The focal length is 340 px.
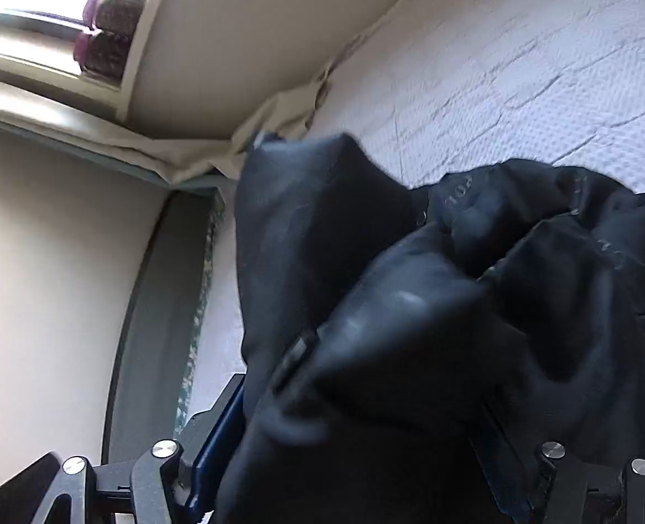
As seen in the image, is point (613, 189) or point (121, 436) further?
point (121, 436)

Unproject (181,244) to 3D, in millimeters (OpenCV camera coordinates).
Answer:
(-505, -71, 1159)

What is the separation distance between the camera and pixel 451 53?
366 mm

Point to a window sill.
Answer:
(54, 48)

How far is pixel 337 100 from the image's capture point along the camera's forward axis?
64.4 centimetres

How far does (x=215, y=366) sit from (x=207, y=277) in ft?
1.403

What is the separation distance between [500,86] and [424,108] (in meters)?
0.115

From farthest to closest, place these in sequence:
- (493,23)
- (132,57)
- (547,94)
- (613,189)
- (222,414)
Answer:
(132,57)
(493,23)
(547,94)
(613,189)
(222,414)

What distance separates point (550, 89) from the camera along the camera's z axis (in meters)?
0.213

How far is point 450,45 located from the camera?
37.5cm

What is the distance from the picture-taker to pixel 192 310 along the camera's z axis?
1086mm

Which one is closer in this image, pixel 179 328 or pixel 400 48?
pixel 400 48

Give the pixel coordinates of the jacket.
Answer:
(469, 314)

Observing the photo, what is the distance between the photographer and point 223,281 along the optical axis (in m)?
0.905

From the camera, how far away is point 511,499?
0.177 feet

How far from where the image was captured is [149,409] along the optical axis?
891 mm

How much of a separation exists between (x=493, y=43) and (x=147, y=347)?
44.60 inches

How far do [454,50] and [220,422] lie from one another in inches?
18.51

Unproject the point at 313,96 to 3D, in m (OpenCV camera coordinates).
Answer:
(-0.027, -0.383, 0.727)
